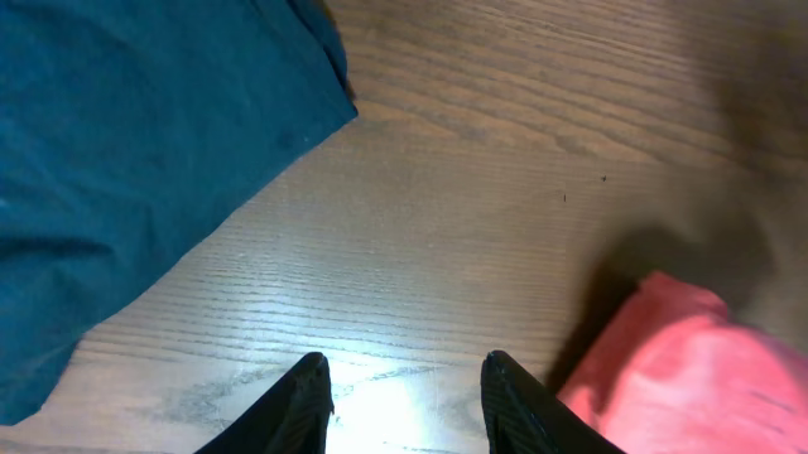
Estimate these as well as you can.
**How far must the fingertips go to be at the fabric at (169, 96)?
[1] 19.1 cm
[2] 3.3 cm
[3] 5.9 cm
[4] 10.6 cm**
1

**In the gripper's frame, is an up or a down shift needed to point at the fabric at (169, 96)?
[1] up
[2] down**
1

